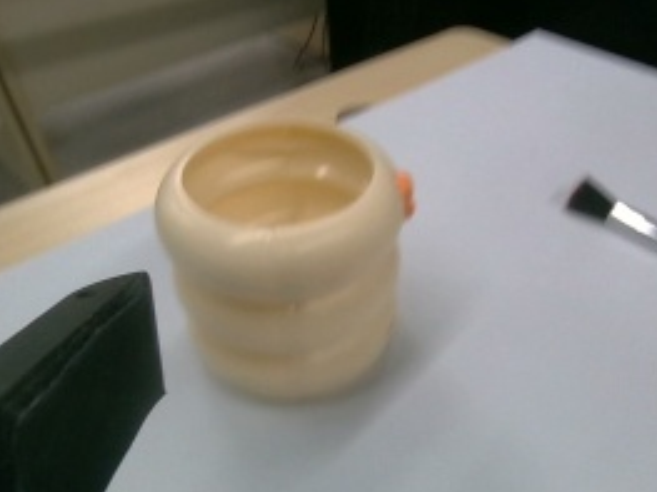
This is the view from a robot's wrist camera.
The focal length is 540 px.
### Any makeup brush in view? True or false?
true

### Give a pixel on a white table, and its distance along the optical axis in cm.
<530, 368>, 26.2cm

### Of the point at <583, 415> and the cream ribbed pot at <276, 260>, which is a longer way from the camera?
point at <583, 415>

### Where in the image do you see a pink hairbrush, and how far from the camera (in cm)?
not in view

